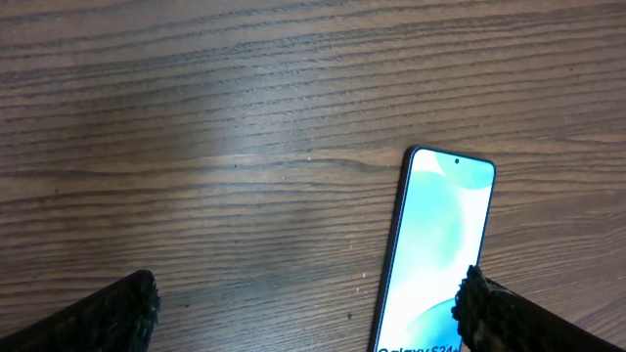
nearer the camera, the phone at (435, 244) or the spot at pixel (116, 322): The spot at pixel (116, 322).
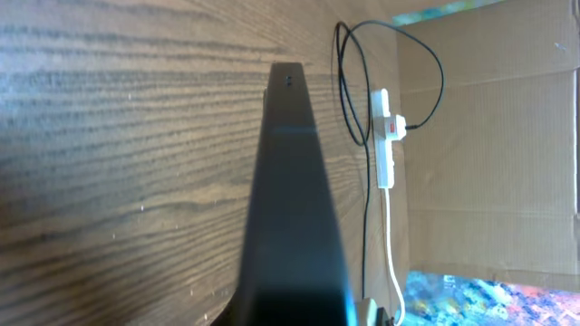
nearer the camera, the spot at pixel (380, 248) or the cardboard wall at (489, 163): The spot at pixel (380, 248).
